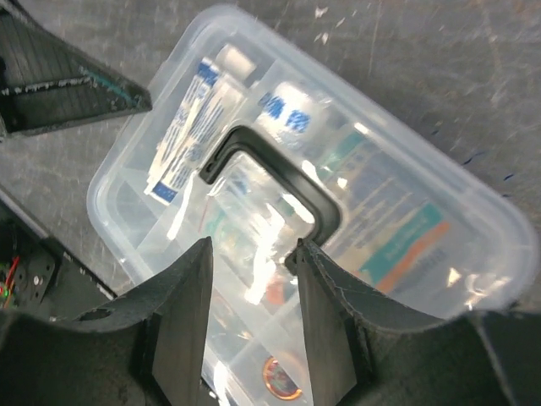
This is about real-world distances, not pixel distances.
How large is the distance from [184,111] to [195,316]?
0.482ft

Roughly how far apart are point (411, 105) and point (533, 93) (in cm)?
7.8

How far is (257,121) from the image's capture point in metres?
0.20

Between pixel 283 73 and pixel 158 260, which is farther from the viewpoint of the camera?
pixel 158 260

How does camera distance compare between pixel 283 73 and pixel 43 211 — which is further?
pixel 43 211

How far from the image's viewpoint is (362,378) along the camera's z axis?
0.191 ft

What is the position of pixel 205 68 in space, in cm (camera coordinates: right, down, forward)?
(-3.8, -7.9, 21.3)

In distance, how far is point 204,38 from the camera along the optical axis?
213 millimetres

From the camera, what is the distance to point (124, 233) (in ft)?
0.77

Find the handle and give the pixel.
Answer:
[286, 175]

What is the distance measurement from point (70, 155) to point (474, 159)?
439mm

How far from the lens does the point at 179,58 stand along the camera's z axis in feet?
0.72

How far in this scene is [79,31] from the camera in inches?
17.96

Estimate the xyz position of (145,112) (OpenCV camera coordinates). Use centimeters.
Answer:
(-7.7, -5.6, 22.2)

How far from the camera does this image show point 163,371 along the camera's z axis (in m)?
0.07

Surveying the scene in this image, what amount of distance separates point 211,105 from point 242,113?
2.0 cm

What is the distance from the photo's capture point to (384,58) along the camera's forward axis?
298 mm
